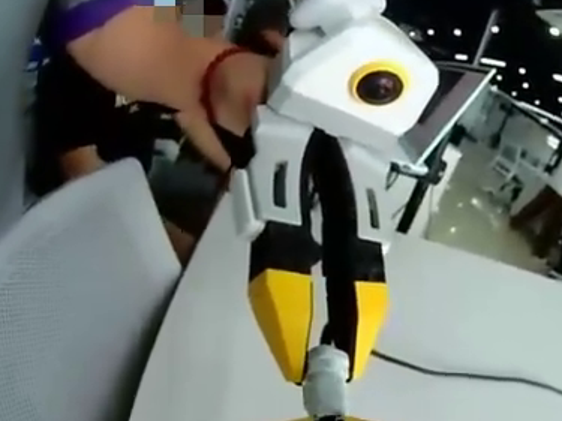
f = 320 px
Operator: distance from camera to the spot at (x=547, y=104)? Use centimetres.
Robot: I'd estimate 385.0 centimetres.
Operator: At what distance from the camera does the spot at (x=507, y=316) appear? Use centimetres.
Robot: That's 46.0 centimetres.
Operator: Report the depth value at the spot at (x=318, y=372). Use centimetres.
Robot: About 11.7 centimetres.
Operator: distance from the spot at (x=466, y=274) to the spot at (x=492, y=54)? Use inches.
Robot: Somewhere around 226.9 inches.
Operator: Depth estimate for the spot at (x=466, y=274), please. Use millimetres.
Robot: Maybe 551 millimetres.
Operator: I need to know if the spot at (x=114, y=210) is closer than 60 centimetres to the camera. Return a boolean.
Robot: True
